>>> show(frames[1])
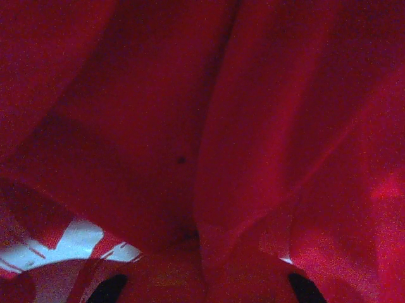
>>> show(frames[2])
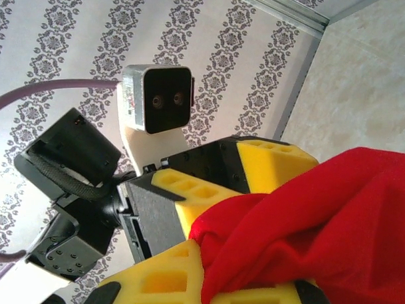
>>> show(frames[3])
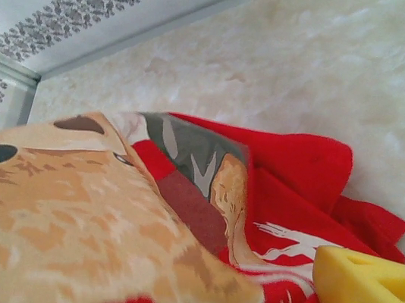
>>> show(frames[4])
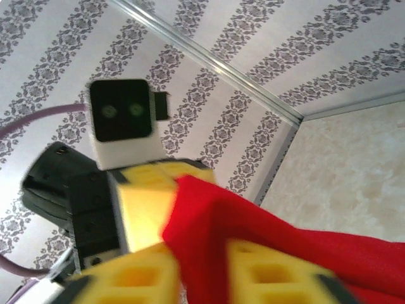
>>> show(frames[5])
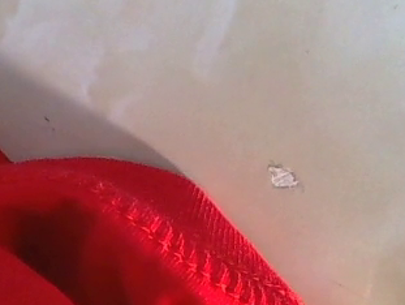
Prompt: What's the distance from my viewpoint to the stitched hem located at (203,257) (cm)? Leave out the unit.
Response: 8.8

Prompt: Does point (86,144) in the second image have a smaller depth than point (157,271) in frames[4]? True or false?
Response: false

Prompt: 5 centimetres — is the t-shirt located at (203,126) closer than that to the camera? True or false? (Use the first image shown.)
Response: false

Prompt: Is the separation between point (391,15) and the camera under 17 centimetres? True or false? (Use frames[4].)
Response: false

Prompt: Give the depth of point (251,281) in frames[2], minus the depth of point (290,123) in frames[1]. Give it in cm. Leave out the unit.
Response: -3.0

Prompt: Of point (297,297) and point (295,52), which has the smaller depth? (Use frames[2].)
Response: point (297,297)

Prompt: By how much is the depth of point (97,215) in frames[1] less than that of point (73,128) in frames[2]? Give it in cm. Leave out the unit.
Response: 11.8

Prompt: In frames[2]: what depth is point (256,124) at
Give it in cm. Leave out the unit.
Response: 74.0

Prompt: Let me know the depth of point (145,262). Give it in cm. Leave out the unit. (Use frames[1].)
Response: 7.0

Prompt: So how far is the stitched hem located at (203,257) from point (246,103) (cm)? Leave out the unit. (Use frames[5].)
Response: 2.7

